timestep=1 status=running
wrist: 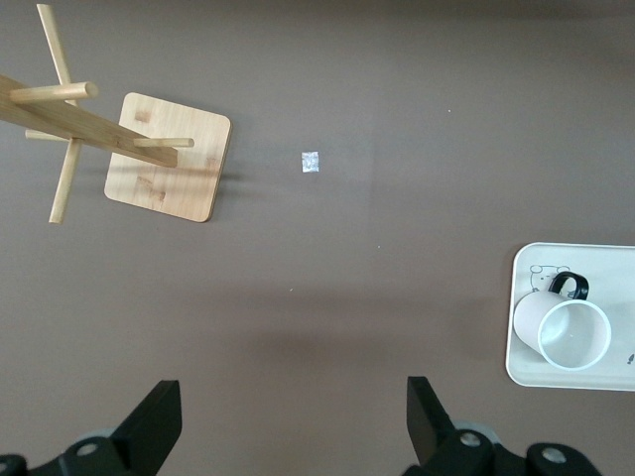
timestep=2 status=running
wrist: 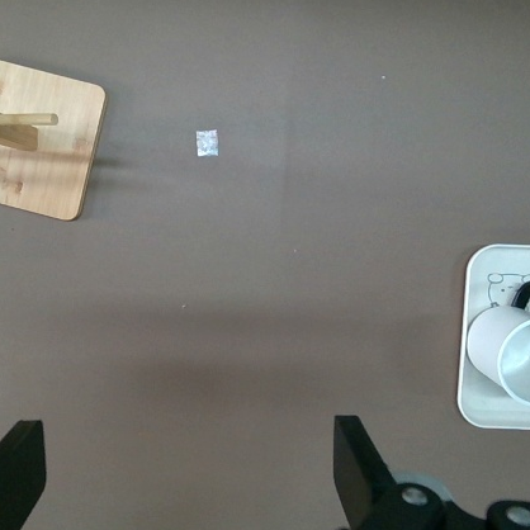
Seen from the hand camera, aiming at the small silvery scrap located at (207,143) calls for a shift up.
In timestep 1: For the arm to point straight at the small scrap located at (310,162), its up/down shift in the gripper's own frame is 14 cm up.
